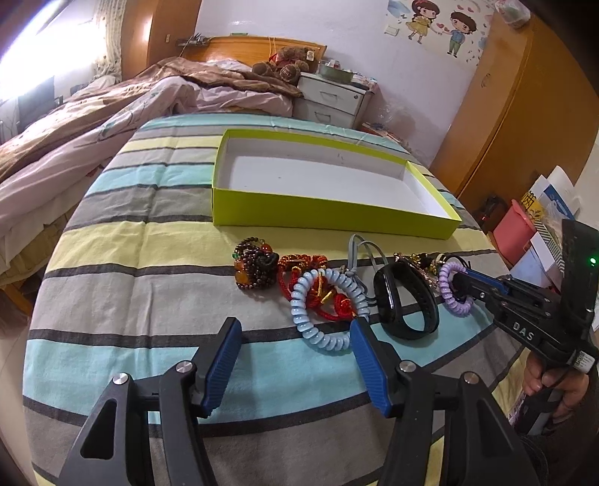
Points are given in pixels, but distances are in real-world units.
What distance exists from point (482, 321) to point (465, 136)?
4.066 ft

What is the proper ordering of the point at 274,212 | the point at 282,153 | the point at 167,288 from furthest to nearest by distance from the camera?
the point at 282,153 > the point at 274,212 > the point at 167,288

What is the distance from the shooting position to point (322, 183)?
0.253 m

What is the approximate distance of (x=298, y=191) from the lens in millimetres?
230

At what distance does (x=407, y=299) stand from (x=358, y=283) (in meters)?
0.050

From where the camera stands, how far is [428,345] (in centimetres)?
14.6

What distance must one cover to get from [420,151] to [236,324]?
184.6 centimetres

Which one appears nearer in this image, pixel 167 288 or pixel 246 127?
pixel 167 288

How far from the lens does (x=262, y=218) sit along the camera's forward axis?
0.179 meters

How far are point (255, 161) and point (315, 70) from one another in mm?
1440

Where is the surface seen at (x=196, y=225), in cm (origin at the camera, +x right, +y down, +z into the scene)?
(-8.0, -2.9, 17.1)

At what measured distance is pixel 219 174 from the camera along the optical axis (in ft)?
0.674

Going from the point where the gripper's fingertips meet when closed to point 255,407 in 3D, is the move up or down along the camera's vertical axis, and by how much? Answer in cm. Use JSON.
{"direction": "down", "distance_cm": 4.1}

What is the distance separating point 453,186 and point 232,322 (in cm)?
117.9

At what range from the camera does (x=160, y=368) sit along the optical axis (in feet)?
0.323

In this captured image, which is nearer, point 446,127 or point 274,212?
point 274,212

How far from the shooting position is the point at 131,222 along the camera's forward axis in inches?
5.97

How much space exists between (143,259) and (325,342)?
136 millimetres

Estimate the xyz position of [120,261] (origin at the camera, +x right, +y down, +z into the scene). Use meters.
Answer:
(-0.126, 0.000, 0.128)

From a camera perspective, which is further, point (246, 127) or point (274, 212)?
point (246, 127)

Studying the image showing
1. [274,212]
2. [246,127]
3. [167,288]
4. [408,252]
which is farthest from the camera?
[246,127]

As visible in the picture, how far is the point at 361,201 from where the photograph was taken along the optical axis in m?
0.249

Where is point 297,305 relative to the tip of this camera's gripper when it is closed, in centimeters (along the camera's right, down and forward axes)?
(0.0, -0.9, 0.3)

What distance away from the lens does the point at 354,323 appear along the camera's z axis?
0.114 m

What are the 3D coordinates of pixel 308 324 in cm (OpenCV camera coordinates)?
(0.6, 3.6, 13.0)

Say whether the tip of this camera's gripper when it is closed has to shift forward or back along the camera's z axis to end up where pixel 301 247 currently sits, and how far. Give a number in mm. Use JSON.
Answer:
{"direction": "forward", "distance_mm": 53}

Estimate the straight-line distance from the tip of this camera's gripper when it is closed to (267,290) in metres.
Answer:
0.031
